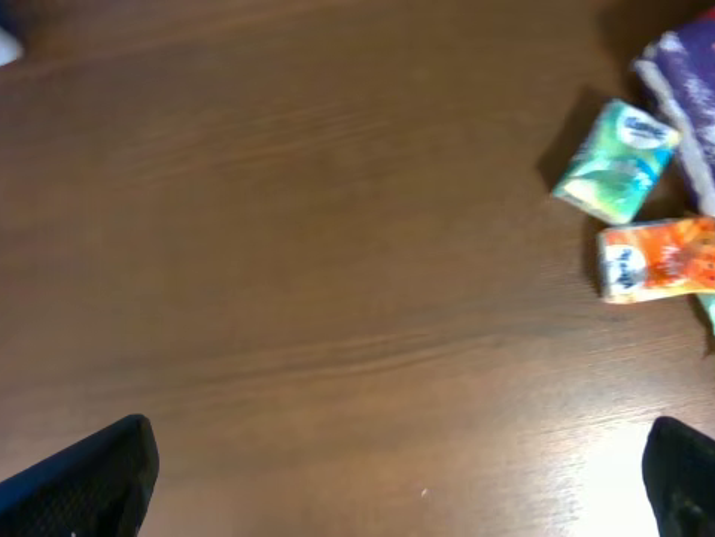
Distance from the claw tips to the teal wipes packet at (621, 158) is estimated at 0.30 metres.
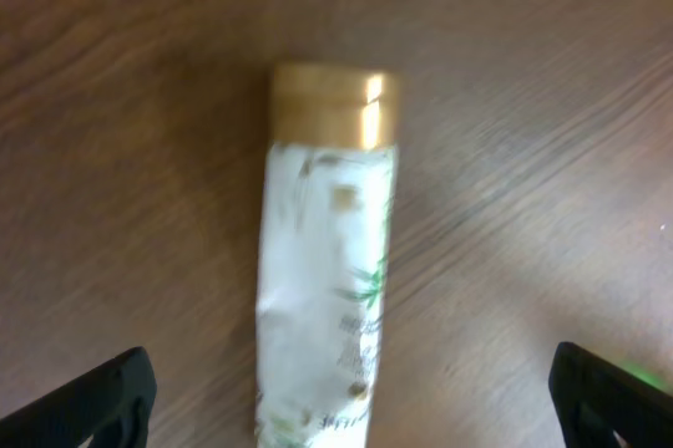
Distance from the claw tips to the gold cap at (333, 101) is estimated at 0.08 metres.
